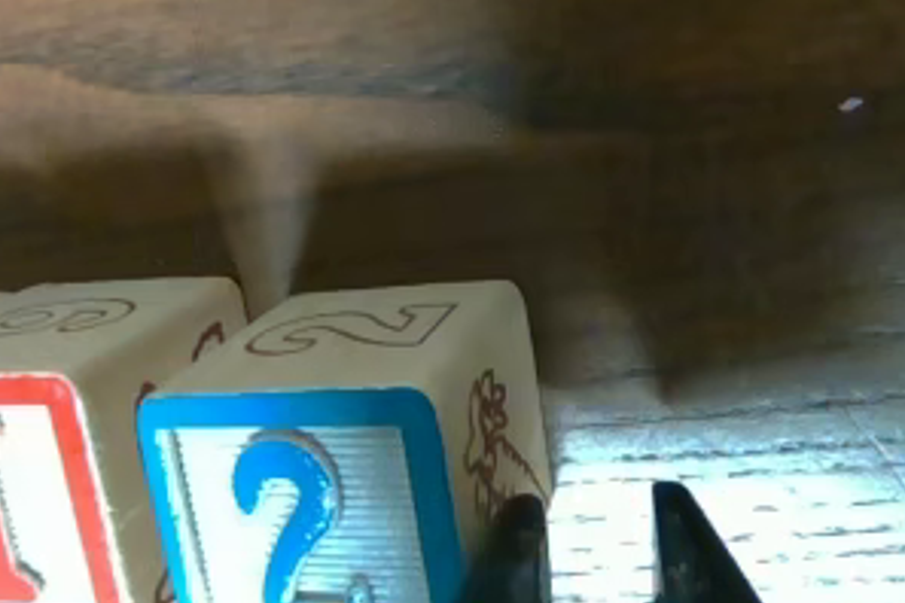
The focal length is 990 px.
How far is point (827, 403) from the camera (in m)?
0.108
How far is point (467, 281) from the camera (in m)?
0.113
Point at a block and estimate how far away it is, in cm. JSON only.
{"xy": [348, 437], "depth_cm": 8.8}
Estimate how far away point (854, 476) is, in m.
0.109
